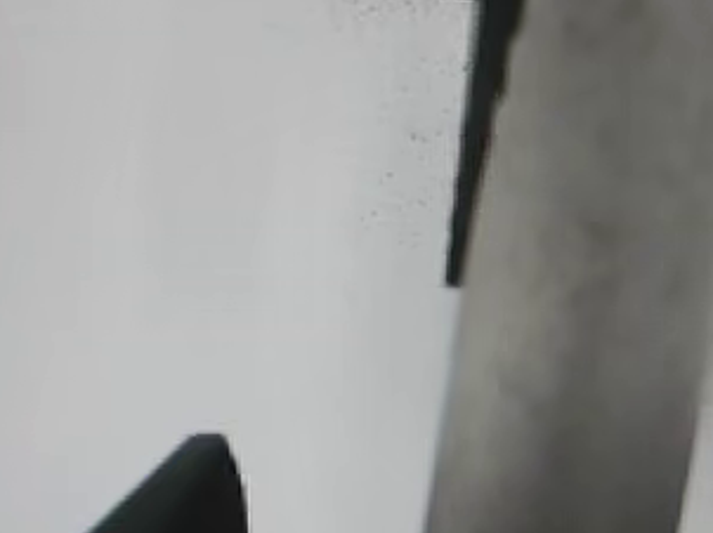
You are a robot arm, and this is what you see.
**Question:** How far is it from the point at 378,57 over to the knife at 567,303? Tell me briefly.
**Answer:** Around 14.7 cm, point to point.

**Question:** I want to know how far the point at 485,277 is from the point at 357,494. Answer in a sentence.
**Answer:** The distance is about 18.8 cm.

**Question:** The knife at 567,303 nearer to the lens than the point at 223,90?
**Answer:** yep

